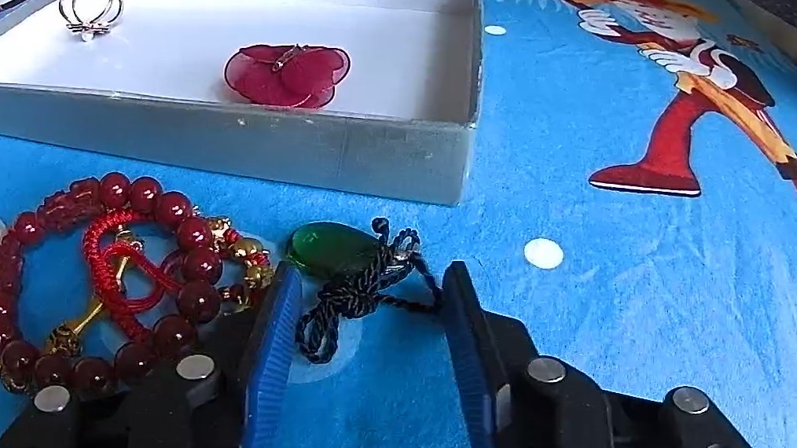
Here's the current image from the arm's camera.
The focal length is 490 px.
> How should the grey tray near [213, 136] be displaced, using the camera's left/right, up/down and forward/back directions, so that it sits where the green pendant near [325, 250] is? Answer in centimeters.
4.0 centimeters right, 3.3 centimeters down, 2.3 centimeters back.
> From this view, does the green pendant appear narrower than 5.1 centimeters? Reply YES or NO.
YES.
